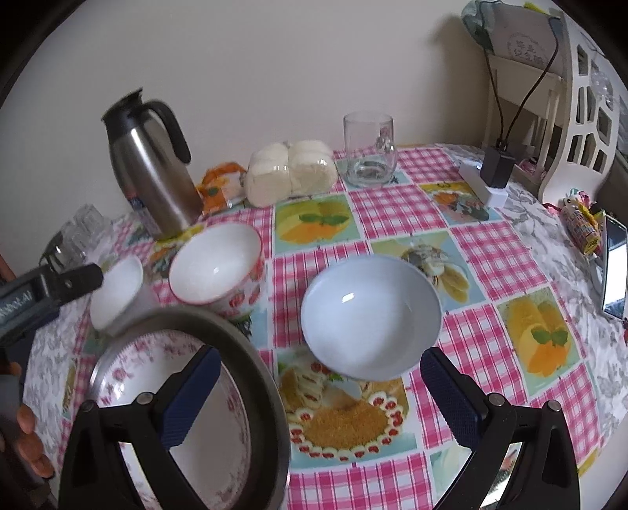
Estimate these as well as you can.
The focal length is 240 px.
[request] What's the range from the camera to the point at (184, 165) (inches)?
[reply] 13.7in, roughly.
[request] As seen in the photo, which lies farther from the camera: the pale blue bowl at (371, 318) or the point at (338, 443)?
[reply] The pale blue bowl at (371, 318) is more distant.
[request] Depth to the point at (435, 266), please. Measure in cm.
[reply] Somewhere near 26.4cm.
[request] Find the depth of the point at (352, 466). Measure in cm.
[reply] Looks like 15.3cm.
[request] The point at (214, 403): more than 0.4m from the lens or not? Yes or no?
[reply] no
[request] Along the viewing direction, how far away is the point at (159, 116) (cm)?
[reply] 22.8cm from the camera.
